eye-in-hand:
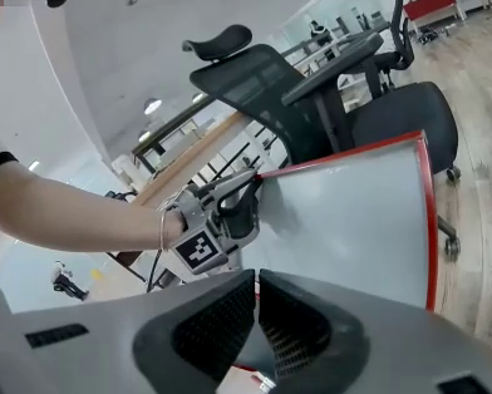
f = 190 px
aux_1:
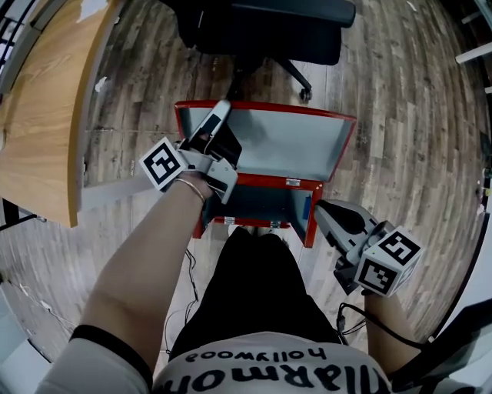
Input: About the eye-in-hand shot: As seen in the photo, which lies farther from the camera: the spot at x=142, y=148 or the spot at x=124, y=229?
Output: spot at x=142, y=148
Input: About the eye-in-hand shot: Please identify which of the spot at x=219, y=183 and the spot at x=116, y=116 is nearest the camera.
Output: spot at x=219, y=183
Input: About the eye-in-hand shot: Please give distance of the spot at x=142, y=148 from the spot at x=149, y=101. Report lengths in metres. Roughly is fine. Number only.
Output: 3.8
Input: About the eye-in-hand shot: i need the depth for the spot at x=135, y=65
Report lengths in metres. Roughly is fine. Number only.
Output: 3.4
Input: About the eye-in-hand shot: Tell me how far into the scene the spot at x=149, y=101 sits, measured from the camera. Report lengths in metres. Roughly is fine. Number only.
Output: 4.1
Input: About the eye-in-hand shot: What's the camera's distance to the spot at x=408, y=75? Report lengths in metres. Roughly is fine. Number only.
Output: 1.5
